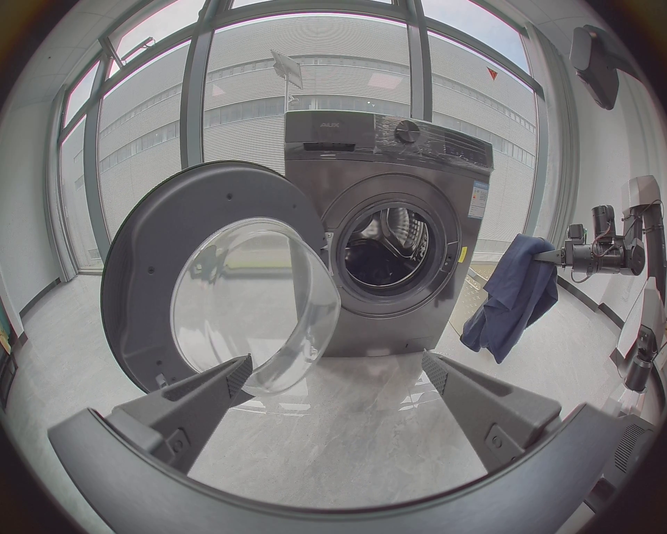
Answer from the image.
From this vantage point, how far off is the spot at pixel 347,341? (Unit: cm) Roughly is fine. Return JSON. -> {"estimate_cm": 65}
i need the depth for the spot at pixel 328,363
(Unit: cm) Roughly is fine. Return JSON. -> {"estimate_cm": 68}
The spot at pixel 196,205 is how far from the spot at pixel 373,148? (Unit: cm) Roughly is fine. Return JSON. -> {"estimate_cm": 38}
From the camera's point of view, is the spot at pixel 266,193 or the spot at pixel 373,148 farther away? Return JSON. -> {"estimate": "spot at pixel 373,148"}
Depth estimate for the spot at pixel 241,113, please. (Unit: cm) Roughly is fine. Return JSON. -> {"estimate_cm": 86}
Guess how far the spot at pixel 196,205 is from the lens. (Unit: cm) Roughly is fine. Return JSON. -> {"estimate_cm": 17}
